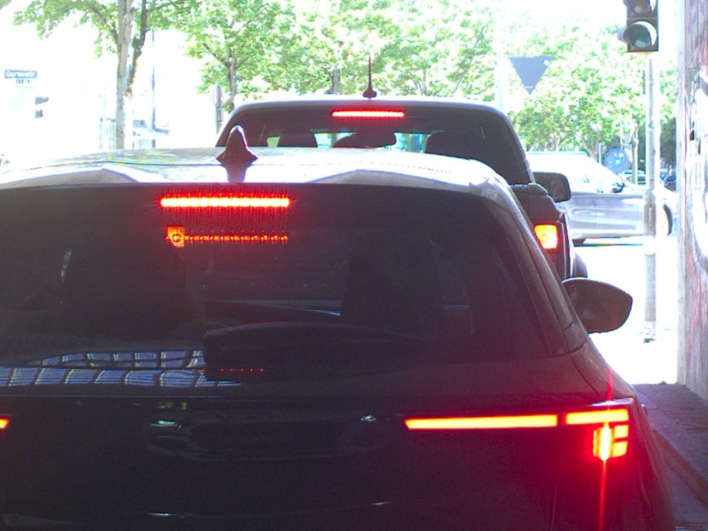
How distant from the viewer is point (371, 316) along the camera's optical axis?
4.65 meters

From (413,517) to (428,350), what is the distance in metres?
0.37

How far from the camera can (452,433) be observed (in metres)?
4.38

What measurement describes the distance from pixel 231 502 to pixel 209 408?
20cm

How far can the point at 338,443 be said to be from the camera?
4293 millimetres

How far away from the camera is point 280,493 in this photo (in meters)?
4.36

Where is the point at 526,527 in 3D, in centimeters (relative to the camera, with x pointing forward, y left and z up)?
(441, -31, -47)

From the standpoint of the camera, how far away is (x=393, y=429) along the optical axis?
4.30 m

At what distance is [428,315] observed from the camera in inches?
182

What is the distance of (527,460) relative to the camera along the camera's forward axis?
4374 mm

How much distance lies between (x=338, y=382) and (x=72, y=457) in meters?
0.48

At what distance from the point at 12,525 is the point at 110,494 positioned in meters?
0.19

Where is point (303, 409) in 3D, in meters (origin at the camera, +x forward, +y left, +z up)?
(4.34, 0.09, -0.25)

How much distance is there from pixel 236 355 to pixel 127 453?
674 mm

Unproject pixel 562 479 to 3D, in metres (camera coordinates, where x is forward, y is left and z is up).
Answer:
(4.38, -0.37, -0.38)

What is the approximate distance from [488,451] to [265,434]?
16.6 inches

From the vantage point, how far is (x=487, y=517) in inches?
173

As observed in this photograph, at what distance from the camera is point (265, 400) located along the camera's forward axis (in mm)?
4352
